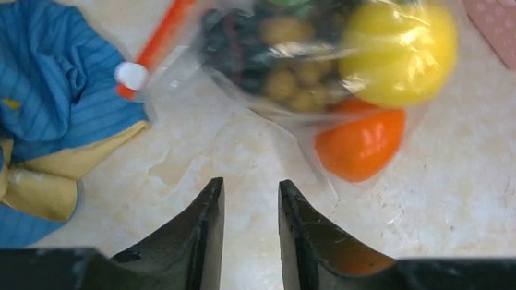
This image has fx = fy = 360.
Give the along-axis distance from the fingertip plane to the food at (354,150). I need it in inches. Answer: 3.7in
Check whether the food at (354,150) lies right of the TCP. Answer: yes
